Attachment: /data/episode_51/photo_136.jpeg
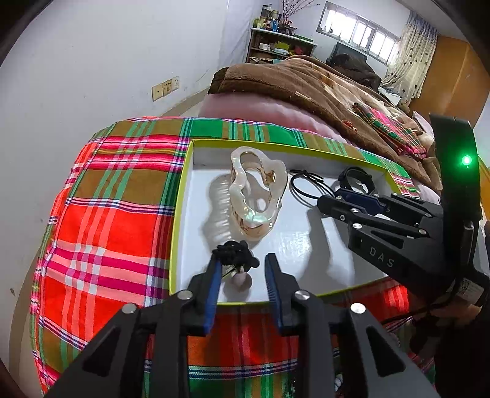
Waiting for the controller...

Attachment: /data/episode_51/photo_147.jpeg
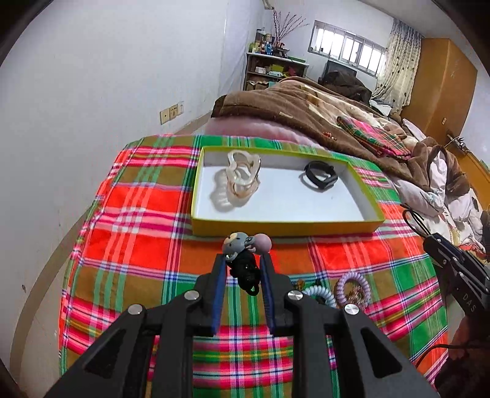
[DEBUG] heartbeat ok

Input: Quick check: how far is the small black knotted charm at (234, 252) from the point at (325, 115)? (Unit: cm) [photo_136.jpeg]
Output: 40.1 centimetres
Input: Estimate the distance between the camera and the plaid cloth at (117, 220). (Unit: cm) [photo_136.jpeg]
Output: 14.5 centimetres
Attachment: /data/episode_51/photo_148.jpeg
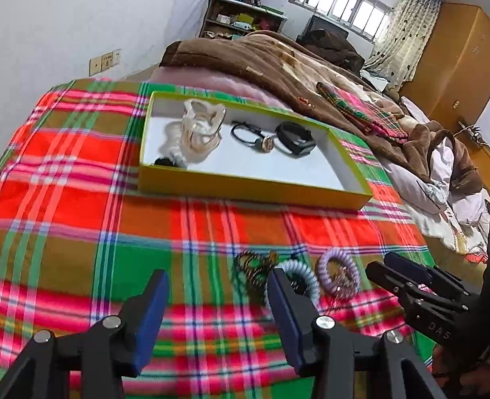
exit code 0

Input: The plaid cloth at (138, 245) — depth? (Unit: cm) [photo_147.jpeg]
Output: 19.0 centimetres
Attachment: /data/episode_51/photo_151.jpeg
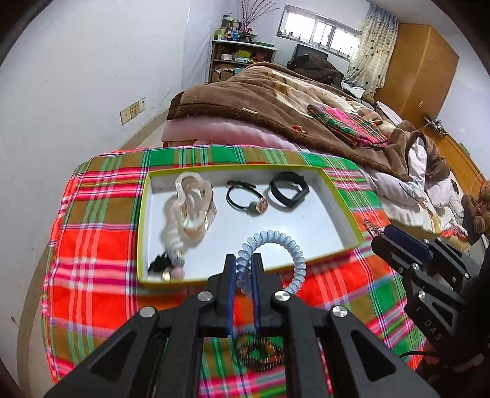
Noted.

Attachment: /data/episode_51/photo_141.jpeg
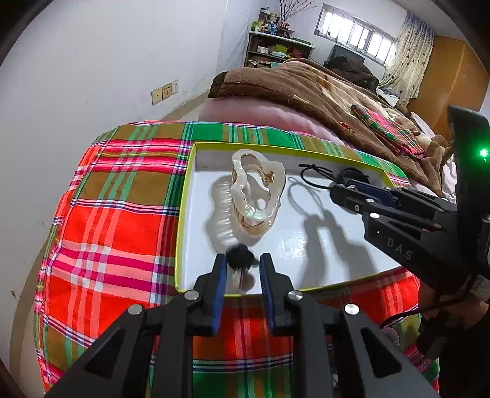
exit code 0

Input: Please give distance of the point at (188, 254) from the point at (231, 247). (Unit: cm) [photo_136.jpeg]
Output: 4.6 centimetres
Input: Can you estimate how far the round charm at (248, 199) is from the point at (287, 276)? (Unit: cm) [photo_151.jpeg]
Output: 11.9 centimetres
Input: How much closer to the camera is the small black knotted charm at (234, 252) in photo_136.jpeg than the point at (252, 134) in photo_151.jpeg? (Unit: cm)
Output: 32.3 centimetres
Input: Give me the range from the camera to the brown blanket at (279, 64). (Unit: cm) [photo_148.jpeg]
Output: 71.2 centimetres
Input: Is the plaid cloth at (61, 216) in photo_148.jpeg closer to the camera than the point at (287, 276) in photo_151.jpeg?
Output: yes
